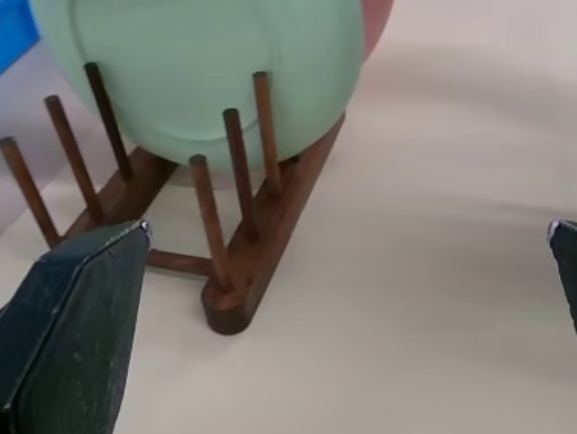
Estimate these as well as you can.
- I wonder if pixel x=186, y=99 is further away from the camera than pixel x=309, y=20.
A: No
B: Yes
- B: Yes
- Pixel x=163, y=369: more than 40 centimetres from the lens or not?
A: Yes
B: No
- B: No
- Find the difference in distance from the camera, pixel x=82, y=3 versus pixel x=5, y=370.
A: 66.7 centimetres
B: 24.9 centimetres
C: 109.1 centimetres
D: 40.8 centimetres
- B: 24.9 centimetres
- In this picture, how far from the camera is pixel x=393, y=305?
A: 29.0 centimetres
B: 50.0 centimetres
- A: 29.0 centimetres
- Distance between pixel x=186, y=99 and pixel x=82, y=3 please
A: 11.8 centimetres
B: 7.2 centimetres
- B: 7.2 centimetres
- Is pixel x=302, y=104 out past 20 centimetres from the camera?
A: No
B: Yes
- B: Yes
